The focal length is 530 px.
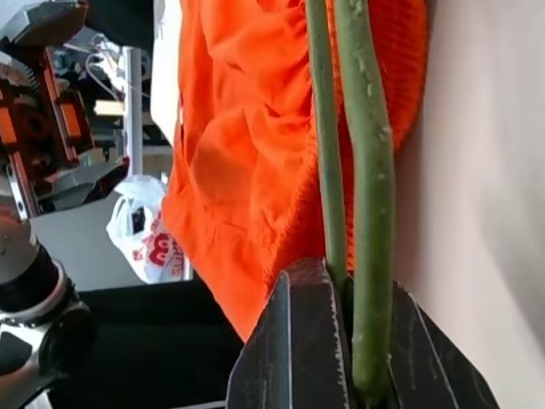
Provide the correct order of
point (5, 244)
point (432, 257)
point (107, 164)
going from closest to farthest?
point (432, 257)
point (107, 164)
point (5, 244)

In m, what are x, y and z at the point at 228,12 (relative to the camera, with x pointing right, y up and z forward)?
(-0.019, 0.085, 0.240)

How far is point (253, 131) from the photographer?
0.731 ft

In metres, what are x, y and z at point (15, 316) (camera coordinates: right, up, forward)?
(-0.201, -0.088, 0.413)

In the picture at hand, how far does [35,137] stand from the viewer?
285 millimetres

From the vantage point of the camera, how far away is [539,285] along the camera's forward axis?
0.386ft

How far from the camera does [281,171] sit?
0.631 feet

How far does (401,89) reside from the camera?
0.525 feet

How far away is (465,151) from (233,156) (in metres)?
0.134

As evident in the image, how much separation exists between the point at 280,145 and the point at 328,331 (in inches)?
5.32

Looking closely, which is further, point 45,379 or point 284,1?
point 45,379

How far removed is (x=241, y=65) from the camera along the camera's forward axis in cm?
23.0

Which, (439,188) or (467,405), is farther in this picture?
(439,188)

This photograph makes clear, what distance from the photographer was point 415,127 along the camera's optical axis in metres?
0.168

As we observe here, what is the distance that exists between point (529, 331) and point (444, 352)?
0.068 m

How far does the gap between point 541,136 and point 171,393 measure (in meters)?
0.824

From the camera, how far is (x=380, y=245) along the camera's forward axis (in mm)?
61

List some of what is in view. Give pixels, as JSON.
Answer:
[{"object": "wire hanger", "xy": [361, 127]}]
